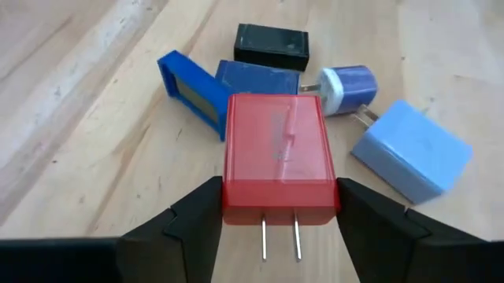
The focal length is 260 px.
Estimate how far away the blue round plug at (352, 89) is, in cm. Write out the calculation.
Actual span ≈ 4.0 cm
Edge pixels: (318, 92), (377, 88)
Span in pixels = √((377 − 318)² + (92 − 88)²) = 59 px
Distance = focal length × actual span / span in pixels = 260 × 4.0 / 59 = 17.6 cm
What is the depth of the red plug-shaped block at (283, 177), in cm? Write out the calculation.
Actual span ≈ 4.3 cm
Edge pixels: (223, 176), (335, 178)
Span in pixels = √((335 − 223)² + (178 − 176)²) = 112 px
Distance = focal length × actual span / span in pixels = 260 × 4.3 / 112 = 10.0 cm
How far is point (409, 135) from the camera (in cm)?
15.7
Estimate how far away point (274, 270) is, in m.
0.14
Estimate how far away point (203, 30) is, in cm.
23.6
